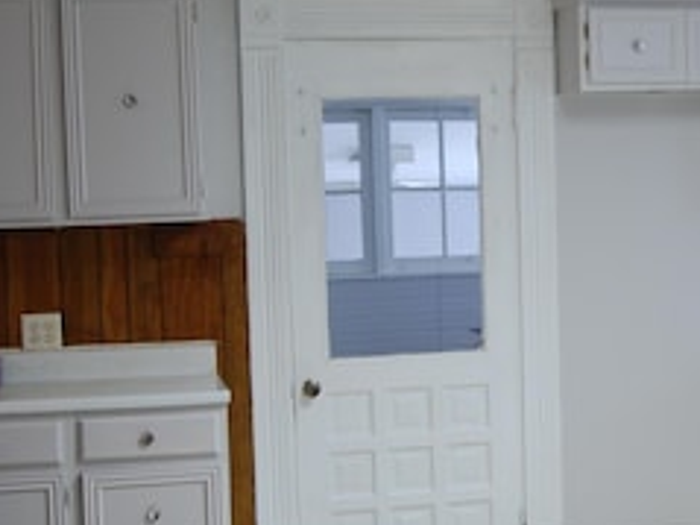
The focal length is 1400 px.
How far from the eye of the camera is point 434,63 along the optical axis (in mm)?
5108

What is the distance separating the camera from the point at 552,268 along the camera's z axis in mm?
5167

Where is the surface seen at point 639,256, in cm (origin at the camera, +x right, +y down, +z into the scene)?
(110, -2, 523)

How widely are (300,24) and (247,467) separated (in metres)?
1.57

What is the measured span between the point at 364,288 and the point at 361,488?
725mm

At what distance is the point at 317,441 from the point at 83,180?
4.10 ft

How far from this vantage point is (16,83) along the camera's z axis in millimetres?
4605

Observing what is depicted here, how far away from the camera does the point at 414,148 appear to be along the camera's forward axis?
5.13m

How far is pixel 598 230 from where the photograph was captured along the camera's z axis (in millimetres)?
5209

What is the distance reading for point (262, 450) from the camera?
5026 mm

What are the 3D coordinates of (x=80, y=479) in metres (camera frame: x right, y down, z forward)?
(-0.81, 0.66, 4.41)

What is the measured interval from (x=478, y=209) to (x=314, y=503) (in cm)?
122

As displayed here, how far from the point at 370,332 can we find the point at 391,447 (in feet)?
1.39

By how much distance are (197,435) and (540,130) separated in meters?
1.70

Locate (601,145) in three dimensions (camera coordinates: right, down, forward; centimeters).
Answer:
(94, -44, 520)

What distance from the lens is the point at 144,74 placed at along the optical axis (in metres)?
4.64

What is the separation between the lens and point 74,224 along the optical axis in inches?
184

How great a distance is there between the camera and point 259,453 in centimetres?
502
